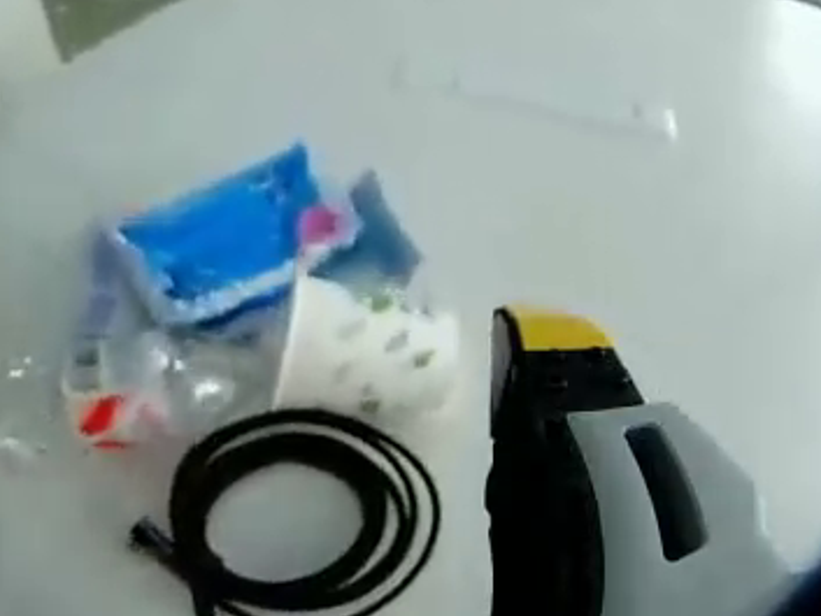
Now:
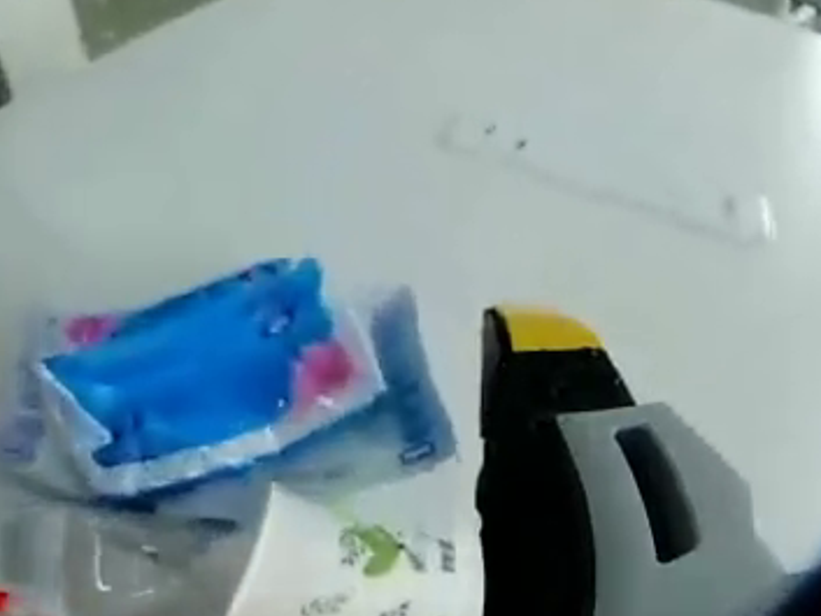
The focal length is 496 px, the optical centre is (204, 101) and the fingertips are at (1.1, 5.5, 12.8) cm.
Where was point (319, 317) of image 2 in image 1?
[308, 185]
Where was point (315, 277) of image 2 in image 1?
[303, 157]
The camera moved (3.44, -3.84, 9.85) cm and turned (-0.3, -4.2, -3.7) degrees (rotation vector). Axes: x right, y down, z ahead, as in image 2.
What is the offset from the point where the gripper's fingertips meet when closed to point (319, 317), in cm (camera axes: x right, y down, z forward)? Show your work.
Match in image 1: (308, 185)
Lens distortion: too large to triangulate
Estimated depth ≈ 20.6 cm
Right of the camera ≈ 5.2 cm
Down from the camera ≈ 9.8 cm
Offset = (right, down, depth) - fingertips = (5.2, 9.8, 20.6) - (1.1, 5.5, 12.8) = (4.1, 4.3, 7.8) cm
Would closing now pinch that exact spot? no
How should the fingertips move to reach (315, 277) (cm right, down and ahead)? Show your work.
Match in image 1: (303, 157)
Lens distortion: too large to triangulate
Estimated depth ≈ 20.5 cm
Right of the camera ≈ 4.9 cm
Down from the camera ≈ 7.8 cm
Offset = (right, down, depth) - fingertips = (4.9, 7.8, 20.5) - (1.1, 5.5, 12.8) = (3.8, 2.3, 7.7) cm
Would closing now pinch that exact spot? no
